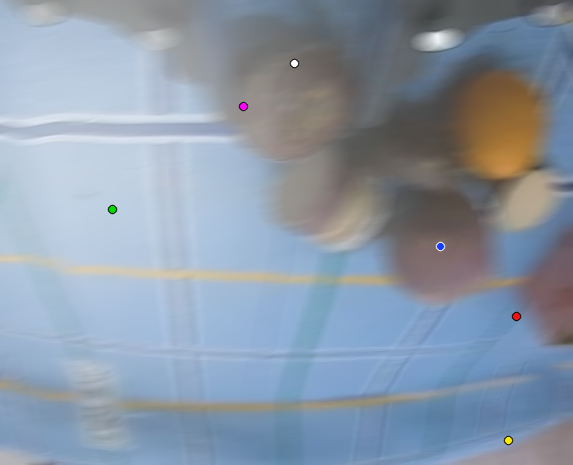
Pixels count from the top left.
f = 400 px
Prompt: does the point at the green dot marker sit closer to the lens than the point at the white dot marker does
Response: no

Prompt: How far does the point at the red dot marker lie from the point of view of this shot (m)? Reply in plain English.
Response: Looks like 0.261m.

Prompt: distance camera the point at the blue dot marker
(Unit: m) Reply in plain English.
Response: About 0.137m from the camera.

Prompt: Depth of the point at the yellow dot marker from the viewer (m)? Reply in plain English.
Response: The point at the yellow dot marker sits about 0.376m away.

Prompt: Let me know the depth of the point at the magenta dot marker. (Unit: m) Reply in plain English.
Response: Maybe 0.098m.

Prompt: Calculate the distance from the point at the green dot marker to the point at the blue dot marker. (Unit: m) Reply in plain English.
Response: Roughly 0.129m.

